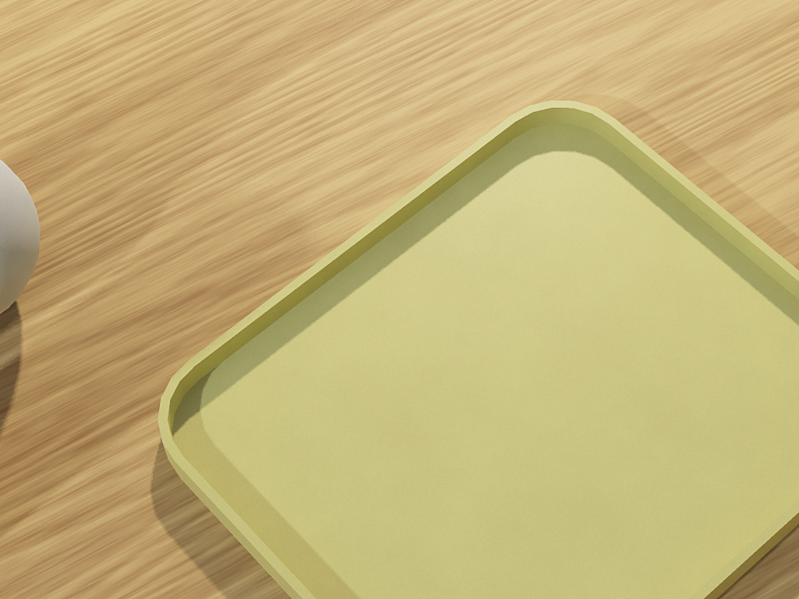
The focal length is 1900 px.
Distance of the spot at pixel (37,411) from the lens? about 699mm
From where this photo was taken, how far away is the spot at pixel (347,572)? about 657mm
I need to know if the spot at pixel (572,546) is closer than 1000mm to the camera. yes
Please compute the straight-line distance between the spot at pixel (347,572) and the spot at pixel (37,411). about 134mm
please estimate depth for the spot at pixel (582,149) about 745mm
